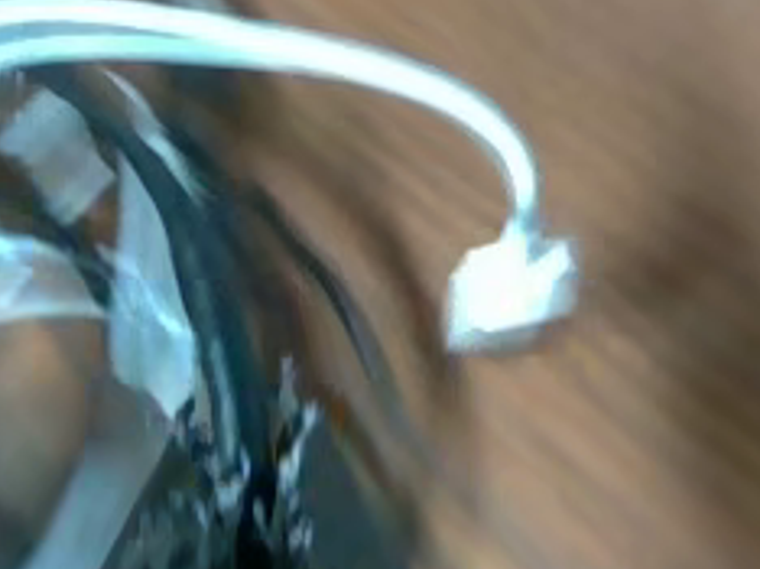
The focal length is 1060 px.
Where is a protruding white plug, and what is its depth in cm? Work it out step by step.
Pixel: (518, 271)
Opposite edges: (449, 292), (576, 292)
Span in pixels = 576 - 449 = 127 px
Physical span ≈ 2.5 cm
Depth = focal length · physical span / span in pixels = 1060 · 2.5 / 127 = 20.9 cm
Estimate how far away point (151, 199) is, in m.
0.242
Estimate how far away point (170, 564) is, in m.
0.071
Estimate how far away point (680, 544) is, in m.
0.185
